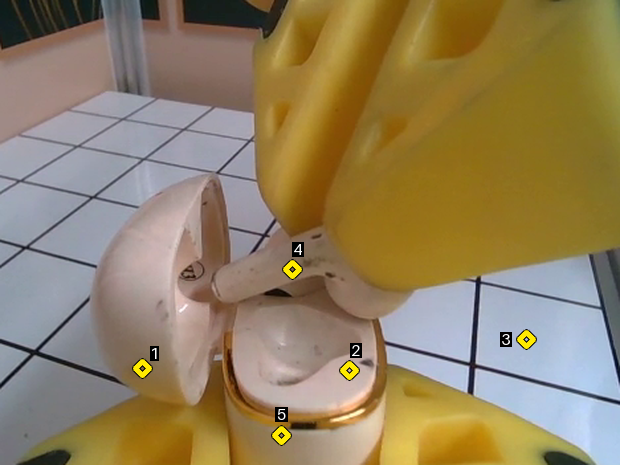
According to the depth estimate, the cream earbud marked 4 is 0.075 m from the camera.
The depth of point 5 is 0.062 m.
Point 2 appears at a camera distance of 0.067 m.
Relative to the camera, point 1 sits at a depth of 0.068 m.
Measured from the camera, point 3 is 0.409 m away.
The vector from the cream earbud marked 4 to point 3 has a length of 0.382 m.
